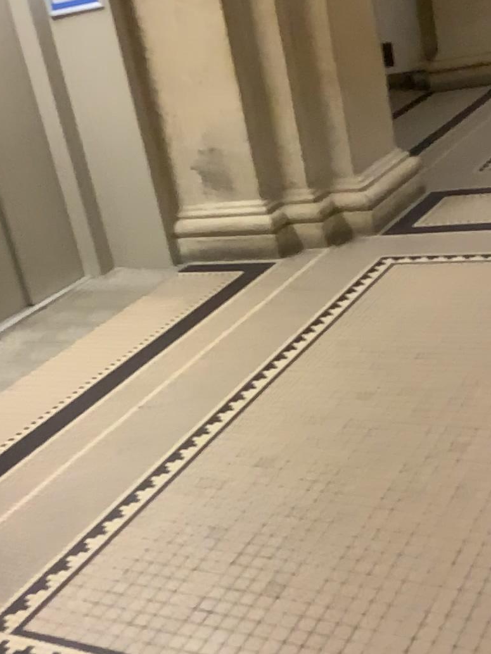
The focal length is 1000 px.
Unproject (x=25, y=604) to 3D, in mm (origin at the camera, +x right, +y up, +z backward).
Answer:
(-551, -692, -2508)

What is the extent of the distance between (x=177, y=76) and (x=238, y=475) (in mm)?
2450

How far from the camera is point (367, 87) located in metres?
4.93

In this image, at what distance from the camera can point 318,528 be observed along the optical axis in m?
2.57

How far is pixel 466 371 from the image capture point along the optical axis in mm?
3215

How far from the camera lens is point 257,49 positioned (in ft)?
15.2

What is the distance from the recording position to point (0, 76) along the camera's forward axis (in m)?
4.70

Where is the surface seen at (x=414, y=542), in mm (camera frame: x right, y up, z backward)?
(405, -518, -2429)

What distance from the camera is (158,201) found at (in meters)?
4.93

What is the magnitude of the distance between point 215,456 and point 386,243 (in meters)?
1.89

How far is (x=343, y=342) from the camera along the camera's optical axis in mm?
3632

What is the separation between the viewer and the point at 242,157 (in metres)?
4.78

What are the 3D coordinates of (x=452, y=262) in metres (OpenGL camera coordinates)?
(0.87, 0.27, -4.20)

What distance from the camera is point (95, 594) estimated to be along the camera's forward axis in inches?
98.1
